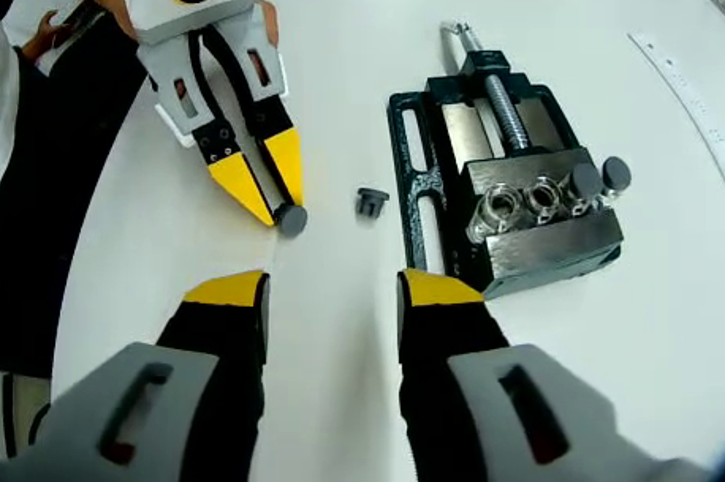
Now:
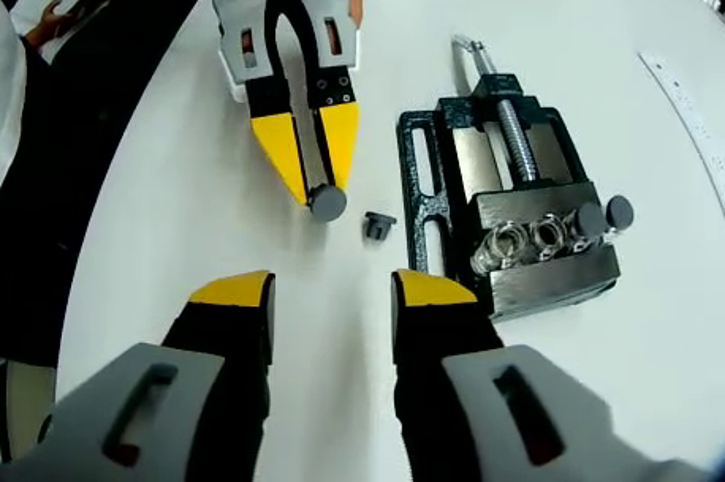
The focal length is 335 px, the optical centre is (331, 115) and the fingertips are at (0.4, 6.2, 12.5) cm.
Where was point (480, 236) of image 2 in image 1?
[473, 203]
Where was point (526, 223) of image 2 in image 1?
[520, 188]
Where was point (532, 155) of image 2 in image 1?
[523, 125]
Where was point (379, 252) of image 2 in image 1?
[373, 229]
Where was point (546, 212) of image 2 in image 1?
[539, 175]
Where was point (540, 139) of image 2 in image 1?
[531, 112]
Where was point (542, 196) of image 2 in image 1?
[534, 162]
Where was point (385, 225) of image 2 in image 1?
[378, 201]
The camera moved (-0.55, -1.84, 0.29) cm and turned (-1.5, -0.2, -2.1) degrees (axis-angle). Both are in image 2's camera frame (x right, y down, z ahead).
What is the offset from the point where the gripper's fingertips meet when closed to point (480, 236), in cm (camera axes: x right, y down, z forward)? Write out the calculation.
Same point in image 1: (473, 203)
Lens distortion: too large to triangulate
Depth by eye ≈ 14.3 cm
Right of the camera ≈ 7.2 cm
Down from the camera ≈ 5.8 cm
From the fingertips = (right, down, depth) − fingertips = (7.2, 5.8, 14.3) − (0.4, 6.2, 12.5) = (6.8, -0.4, 1.8) cm
Between the fingers? no
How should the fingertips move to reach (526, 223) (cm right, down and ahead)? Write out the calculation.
Same point in image 1: (520, 188)
Lens distortion: too large to triangulate
Depth by eye ≈ 14.0 cm
Right of the camera ≈ 9.7 cm
Down from the camera ≈ 5.4 cm
From the fingertips = (right, down, depth) − fingertips = (9.7, 5.4, 14.0) − (0.4, 6.2, 12.5) = (9.3, -0.8, 1.5) cm
Between the fingers? no
